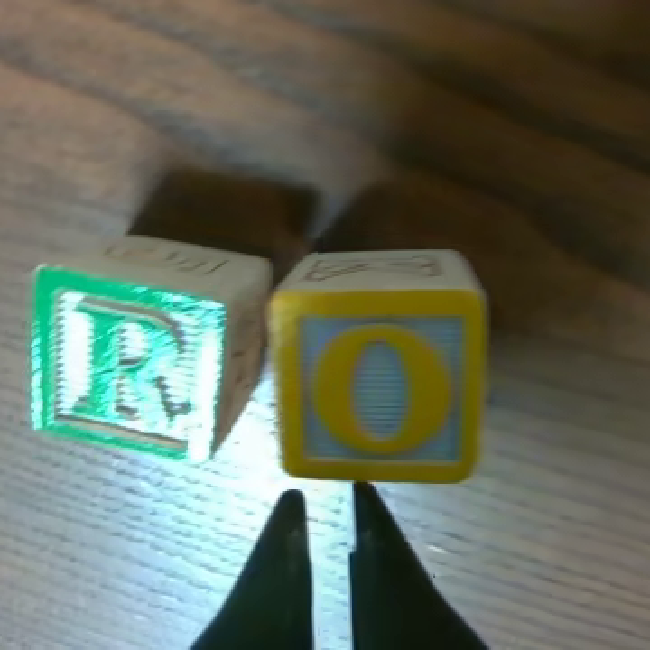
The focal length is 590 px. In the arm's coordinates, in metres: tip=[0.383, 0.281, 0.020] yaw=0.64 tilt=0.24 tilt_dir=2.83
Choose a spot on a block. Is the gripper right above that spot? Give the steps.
Block: at (376, 313)
Spot straight below the gripper: (331, 460)
Gap right in the picture ≈ 0.009 m
Gap up in the picture ≈ 0.038 m
Picture right, in the arm's axes = (cos(yaw), sin(yaw)) = (cos(0.64), sin(0.64)) = (0.802, 0.597)
Picture up, in the arm's axes = (-sin(yaw), cos(yaw)) = (-0.597, 0.802)
Move = gap right × picture right + gap up × picture up = 0.009 × (0.802, 0.597) + 0.038 × (-0.597, 0.802) = (-0.015, 0.036) m
Goal = tip + move = (0.383, 0.281) + (-0.015, 0.036) = (0.368, 0.317) m
Distance to move = √((-0.015)² + 0.036²) = 0.039 m
Lined up (within 0.02 m)? 0.039 ≥ 0.02, so no
